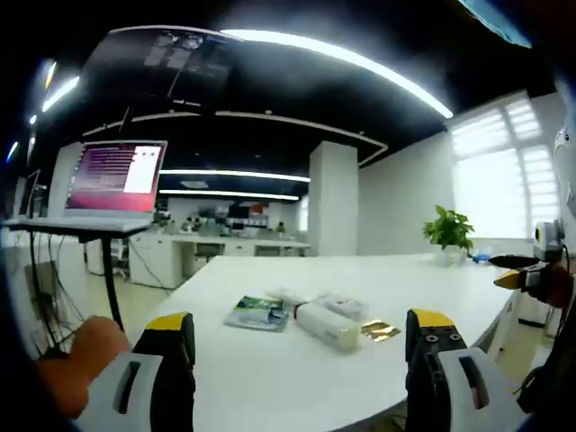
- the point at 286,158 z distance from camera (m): 4.05
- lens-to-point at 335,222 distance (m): 3.07
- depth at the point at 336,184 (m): 3.10
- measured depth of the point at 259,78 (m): 1.74
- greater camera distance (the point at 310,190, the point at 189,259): point at 310,190
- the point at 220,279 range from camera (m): 0.61
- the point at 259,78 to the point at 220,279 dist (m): 2.27
